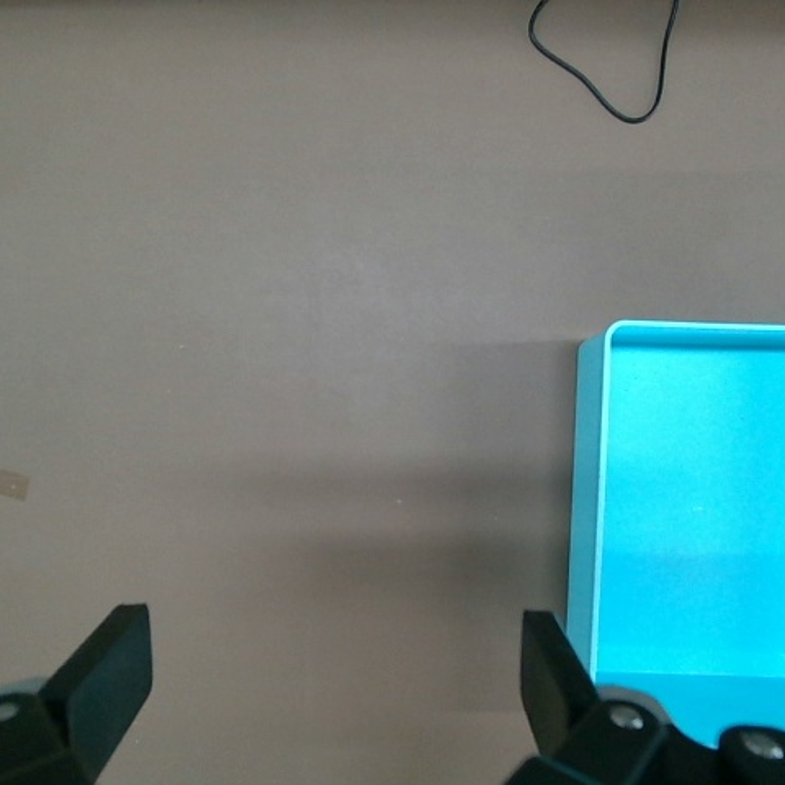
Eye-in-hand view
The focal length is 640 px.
Is the cyan bin at pixel (x=587, y=493) still farther away than 60 centimetres along the line the tool tip is pointing?
Nope
Does reaching the cyan bin at pixel (x=587, y=493) mean moving the hand left or right?
Right
